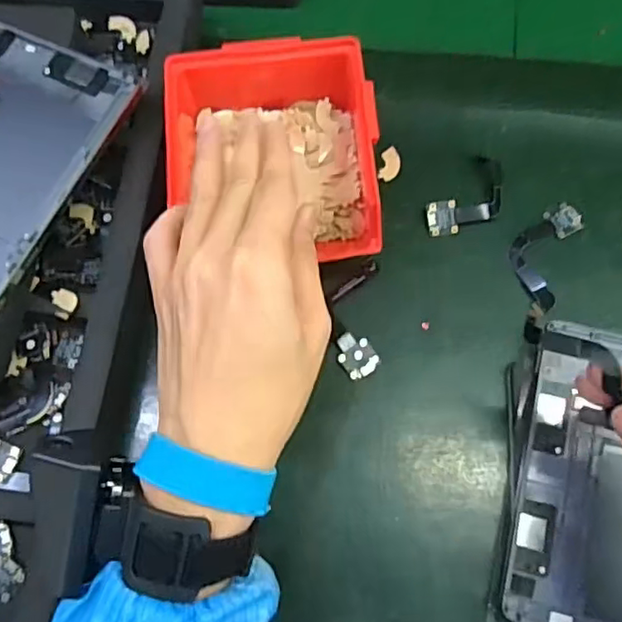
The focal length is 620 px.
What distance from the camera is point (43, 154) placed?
373 millimetres

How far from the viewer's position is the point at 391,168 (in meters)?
0.419

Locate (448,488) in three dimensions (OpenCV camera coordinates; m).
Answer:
(0.079, 0.102, 0.353)

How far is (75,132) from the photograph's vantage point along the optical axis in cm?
37.6

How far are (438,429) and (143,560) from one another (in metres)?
0.184

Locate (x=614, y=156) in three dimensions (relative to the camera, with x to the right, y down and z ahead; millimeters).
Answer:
(203, -103, 409)

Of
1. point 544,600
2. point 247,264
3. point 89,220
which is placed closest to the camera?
point 247,264

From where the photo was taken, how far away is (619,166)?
408mm

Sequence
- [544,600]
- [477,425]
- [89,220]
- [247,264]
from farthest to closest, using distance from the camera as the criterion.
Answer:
[89,220] → [477,425] → [544,600] → [247,264]

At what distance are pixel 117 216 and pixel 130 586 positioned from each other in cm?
22.0

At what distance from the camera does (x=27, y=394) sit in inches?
14.68

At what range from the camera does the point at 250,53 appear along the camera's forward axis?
1.250ft

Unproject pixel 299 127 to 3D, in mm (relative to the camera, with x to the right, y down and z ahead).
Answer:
(-7, -124, 419)

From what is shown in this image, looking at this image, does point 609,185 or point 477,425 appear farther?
point 609,185

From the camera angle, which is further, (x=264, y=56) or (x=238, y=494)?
(x=264, y=56)

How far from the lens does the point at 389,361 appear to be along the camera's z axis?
1.244 ft

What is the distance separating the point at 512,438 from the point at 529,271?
108 mm

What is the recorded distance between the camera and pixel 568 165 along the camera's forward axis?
0.410 metres

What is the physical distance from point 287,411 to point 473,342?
15.7cm

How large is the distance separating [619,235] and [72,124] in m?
0.352

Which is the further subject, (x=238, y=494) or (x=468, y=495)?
(x=468, y=495)

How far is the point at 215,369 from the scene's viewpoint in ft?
0.847

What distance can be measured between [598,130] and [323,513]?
0.310 meters
